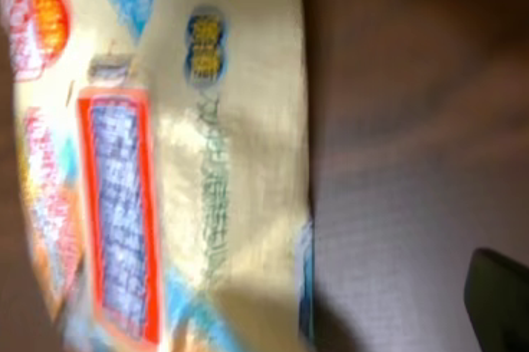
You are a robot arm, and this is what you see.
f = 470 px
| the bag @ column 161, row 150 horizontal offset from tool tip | 16 millimeters to the left. |
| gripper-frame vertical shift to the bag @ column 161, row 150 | 6 millimeters up. |
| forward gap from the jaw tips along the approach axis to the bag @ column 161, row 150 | 58 millimeters. |
